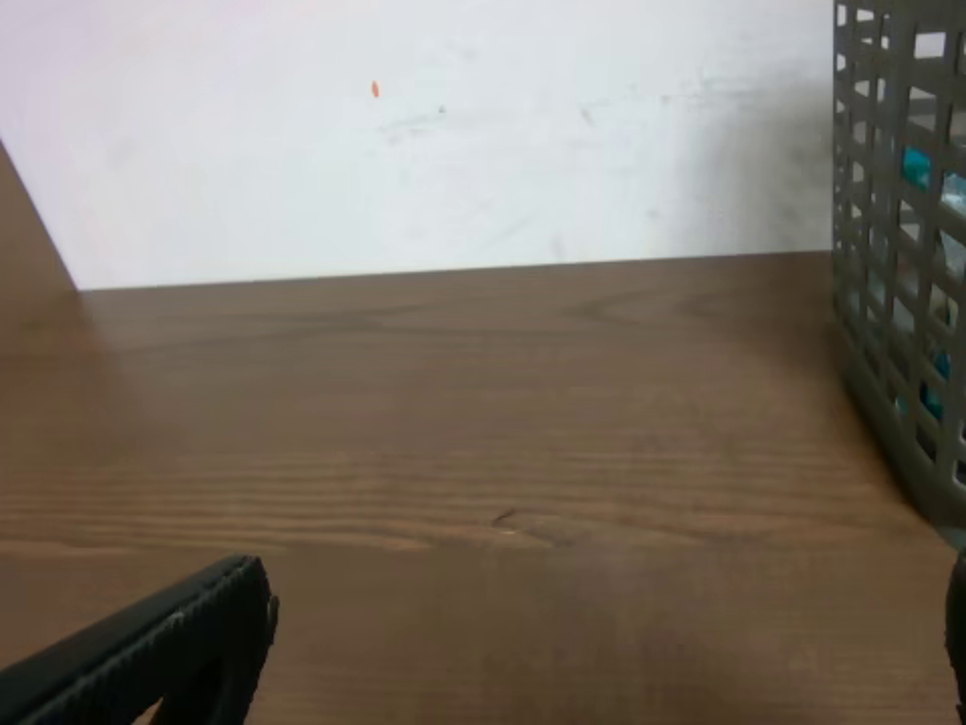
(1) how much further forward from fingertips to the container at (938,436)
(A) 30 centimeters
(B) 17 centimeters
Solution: B
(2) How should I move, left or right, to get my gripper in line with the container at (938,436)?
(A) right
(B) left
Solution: A
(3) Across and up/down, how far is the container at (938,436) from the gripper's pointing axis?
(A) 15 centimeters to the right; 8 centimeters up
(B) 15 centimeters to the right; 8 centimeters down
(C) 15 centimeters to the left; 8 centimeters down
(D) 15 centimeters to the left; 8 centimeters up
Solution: B
